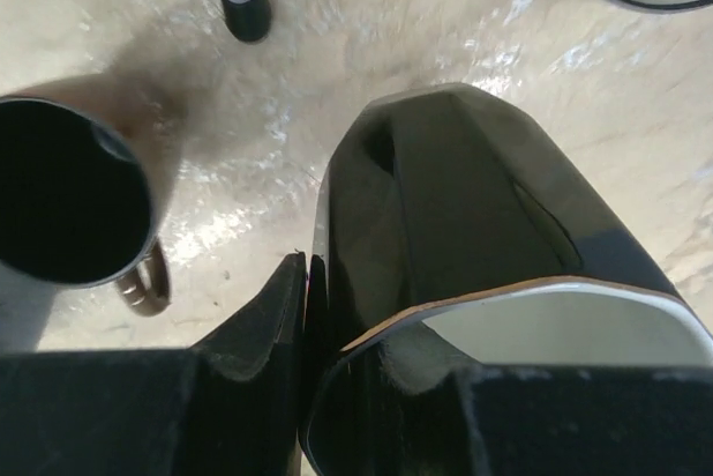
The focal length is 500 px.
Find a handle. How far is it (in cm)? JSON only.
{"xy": [145, 291], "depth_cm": 18.9}
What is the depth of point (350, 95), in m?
0.233
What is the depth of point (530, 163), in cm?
12.6
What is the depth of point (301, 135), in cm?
24.1
